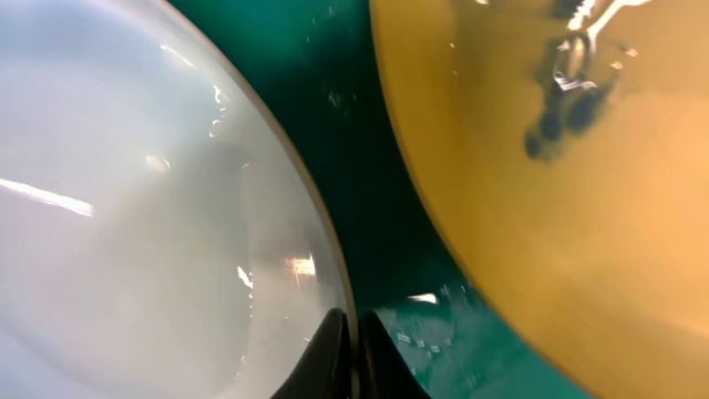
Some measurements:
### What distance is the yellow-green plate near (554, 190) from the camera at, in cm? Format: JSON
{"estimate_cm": 8.2}

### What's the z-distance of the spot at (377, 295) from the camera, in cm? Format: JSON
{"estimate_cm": 9.8}

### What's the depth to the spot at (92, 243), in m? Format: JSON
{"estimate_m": 0.105}

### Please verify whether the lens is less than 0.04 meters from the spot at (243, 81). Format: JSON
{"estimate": false}

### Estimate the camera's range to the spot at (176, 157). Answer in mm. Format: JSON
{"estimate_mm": 91}

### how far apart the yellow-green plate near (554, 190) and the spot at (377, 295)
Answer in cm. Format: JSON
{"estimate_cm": 5.1}

